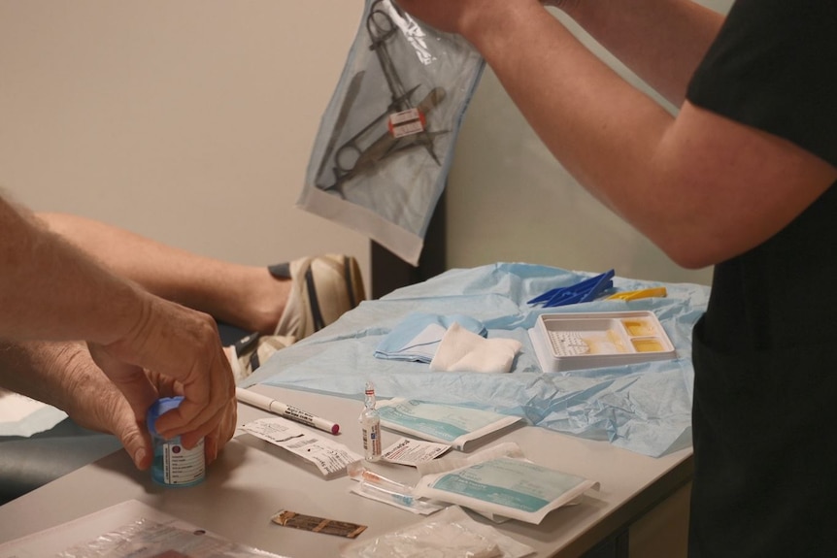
[request] Could you check which is nearer to the camera, the medical tray near column 599, row 340 or the sterile peel pouch near column 500, row 485?
[reply] the sterile peel pouch
[request] Actual length of the medical tray near column 599, row 340, please. Measure in feet.
[reply] 0.4 ft
[request] Which has the lower depth value, the small glass vial near column 174, row 451 or the folded blue cloth near column 422, row 336?
[reply] the small glass vial
